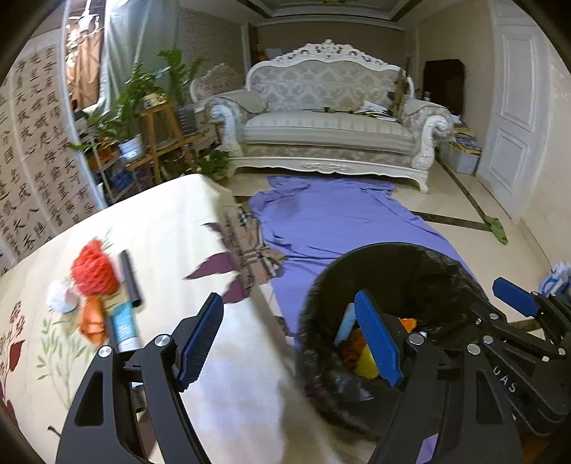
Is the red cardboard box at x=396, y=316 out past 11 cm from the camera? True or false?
I can't answer that: there isn't a red cardboard box in the photo.
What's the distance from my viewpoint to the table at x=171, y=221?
Roughly 25.9 cm.
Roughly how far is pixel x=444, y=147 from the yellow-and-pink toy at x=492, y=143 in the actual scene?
I'd need a view that shows the yellow-and-pink toy, and this one doesn't.
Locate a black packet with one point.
The camera can't see the black packet from here.
